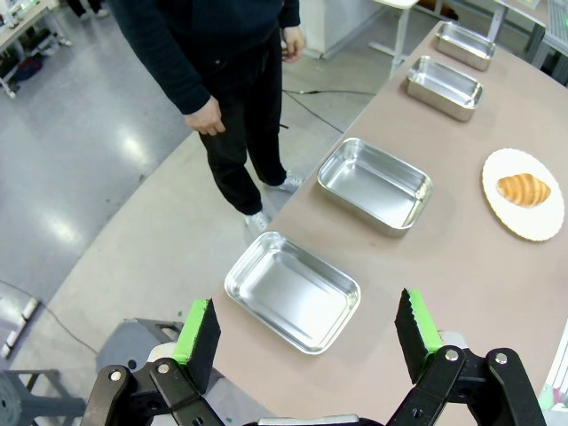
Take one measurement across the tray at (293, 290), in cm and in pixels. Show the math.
Real size ≈ 12.9 cm
Opposite edges: (268, 325), (316, 257)
Size in the image = √((316 - 268)² + (325 - 257)²) = 83 px
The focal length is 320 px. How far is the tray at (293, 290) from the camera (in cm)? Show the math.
Distance from the camera = focal length × real size / size in the image = 320 × 12.9 / 83 = 49.7 cm
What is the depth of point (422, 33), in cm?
230.7
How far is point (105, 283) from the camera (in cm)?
151.2
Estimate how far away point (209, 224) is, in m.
1.610
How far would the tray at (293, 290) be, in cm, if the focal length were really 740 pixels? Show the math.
Distance from the camera = focal length × real size / size in the image = 740 × 12.9 / 83 = 115.0 cm
